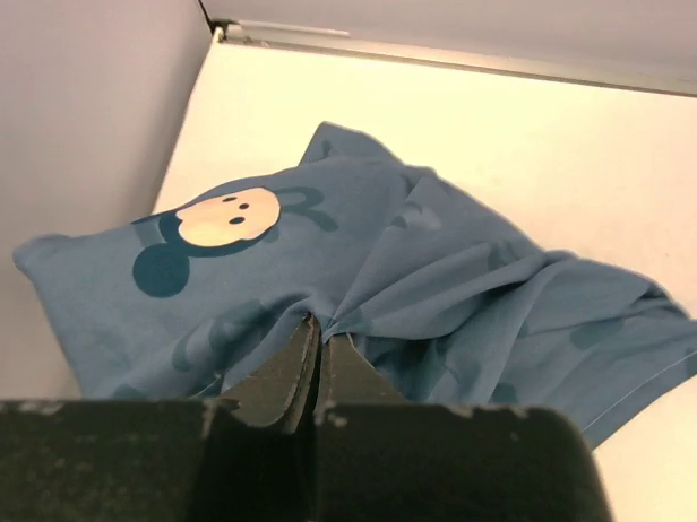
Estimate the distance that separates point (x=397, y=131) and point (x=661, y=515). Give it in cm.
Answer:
I get 49.6 cm.
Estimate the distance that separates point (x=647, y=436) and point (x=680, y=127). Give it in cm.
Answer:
I get 36.8 cm.
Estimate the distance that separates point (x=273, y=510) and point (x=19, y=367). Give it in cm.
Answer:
I get 48.9 cm.
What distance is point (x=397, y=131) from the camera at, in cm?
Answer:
Estimated at 56.3 cm.
